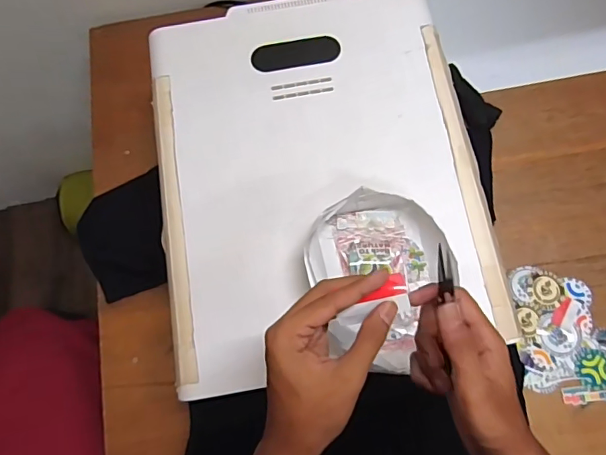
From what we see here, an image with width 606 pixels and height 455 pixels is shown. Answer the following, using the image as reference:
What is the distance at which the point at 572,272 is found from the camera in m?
0.715

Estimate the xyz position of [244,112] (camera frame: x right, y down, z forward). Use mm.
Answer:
(-77, -153, 631)

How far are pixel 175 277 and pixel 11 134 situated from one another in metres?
1.575

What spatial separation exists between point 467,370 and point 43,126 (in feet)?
6.460

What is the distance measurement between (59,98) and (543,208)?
1.846 m

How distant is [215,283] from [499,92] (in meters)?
0.558

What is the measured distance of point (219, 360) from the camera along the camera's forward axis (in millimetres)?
558

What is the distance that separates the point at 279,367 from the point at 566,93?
0.734 m

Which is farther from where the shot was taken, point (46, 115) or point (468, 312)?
point (46, 115)

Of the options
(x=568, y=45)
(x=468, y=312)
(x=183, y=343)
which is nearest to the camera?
(x=468, y=312)

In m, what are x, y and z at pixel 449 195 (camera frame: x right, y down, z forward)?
(0.183, -0.039, 0.584)

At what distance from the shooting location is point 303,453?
13.10 inches

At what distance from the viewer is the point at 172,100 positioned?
0.643m

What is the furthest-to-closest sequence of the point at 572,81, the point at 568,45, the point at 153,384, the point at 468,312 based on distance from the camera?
the point at 568,45
the point at 572,81
the point at 153,384
the point at 468,312

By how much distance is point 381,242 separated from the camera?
1.840 feet

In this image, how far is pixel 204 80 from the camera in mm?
646

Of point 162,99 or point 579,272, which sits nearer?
point 162,99

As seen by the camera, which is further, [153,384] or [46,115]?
[46,115]

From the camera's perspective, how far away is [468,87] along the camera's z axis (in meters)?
0.780

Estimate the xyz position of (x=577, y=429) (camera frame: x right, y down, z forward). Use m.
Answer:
(0.384, 0.281, 0.658)

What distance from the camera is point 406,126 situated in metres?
0.611

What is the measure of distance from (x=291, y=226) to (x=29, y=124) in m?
1.672

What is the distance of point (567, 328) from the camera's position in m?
0.688
